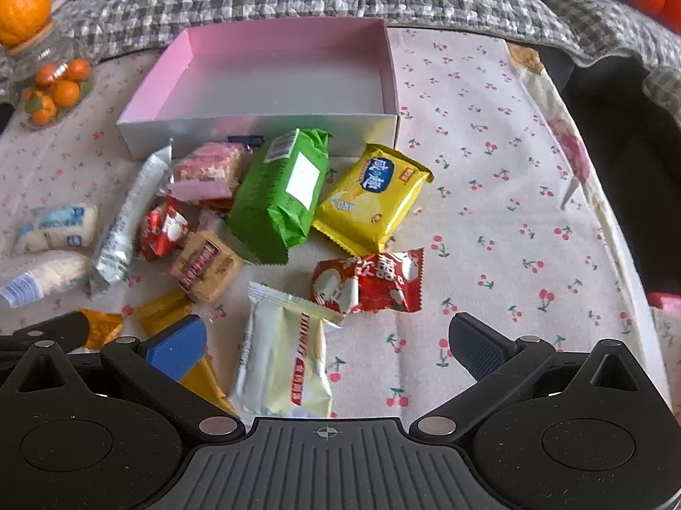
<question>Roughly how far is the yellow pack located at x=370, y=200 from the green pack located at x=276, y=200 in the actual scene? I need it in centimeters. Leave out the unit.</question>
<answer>6.9</answer>
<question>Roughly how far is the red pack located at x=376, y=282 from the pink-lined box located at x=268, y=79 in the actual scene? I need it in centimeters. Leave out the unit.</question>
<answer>27.7</answer>
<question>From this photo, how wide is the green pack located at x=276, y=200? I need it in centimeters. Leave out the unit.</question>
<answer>5.1</answer>
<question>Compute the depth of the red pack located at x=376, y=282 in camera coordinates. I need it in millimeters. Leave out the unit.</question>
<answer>217</answer>
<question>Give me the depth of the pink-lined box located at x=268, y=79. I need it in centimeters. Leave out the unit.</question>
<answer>38.7</answer>
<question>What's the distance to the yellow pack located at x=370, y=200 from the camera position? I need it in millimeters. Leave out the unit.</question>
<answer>256</answer>
